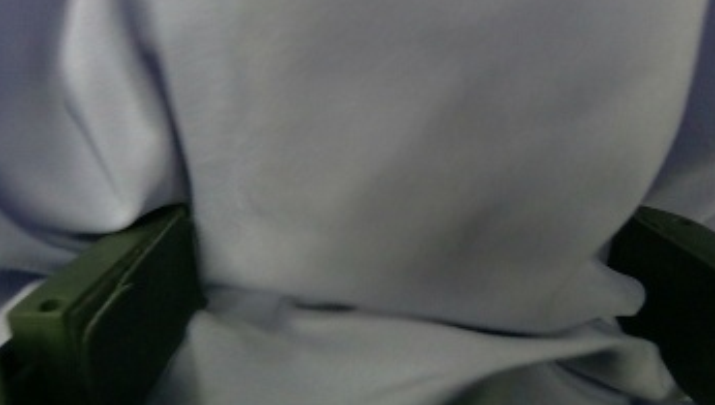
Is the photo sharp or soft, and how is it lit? The photo is soft and slightly blurry, with dim lighting.
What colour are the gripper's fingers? Dark green
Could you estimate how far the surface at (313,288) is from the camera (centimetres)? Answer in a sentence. The surface at (313,288) lies at roughly 7.8 centimetres from the camera.
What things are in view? Folded fabric and two gripper fingers
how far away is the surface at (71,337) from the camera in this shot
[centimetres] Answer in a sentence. Relative to the camera, the surface at (71,337) sits at a depth of 5.8 centimetres.
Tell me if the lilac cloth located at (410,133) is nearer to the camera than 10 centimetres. yes
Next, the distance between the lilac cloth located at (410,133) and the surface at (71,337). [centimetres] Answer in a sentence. The straight-line distance between the lilac cloth located at (410,133) and the surface at (71,337) is 5.4 centimetres.
